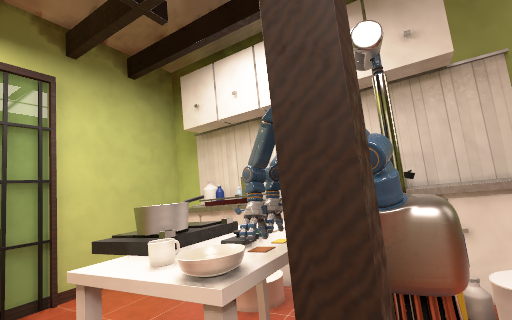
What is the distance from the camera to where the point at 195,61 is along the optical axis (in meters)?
4.631

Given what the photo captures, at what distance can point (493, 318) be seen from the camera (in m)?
1.713

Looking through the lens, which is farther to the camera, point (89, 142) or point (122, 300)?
point (89, 142)

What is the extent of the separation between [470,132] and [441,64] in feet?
2.375

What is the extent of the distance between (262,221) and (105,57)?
13.115 ft

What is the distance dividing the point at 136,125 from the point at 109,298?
238.3cm

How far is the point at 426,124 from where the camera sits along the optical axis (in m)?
2.796

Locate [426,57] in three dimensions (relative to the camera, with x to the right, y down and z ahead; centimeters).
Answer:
(159.0, -95.6, 250.3)

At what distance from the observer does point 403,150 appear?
289.2 cm

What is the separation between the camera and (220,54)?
4.361 metres

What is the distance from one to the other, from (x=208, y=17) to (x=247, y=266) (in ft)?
10.930

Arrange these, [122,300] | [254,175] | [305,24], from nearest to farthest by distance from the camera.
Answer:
[305,24] < [254,175] < [122,300]

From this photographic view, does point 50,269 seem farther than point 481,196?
Yes

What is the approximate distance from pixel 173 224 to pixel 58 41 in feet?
11.384

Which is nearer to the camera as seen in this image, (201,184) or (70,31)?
(70,31)

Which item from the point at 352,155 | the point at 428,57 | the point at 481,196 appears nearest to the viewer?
the point at 352,155

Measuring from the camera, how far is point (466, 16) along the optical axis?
8.904ft

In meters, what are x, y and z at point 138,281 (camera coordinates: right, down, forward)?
(-0.338, 0.349, 0.772)

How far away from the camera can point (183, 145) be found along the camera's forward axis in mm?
4679

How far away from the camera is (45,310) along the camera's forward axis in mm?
2802

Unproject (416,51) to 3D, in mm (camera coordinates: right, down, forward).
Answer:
(1524, -1030, 2548)

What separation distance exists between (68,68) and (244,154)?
252.4 cm

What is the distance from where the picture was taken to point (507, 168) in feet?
8.046
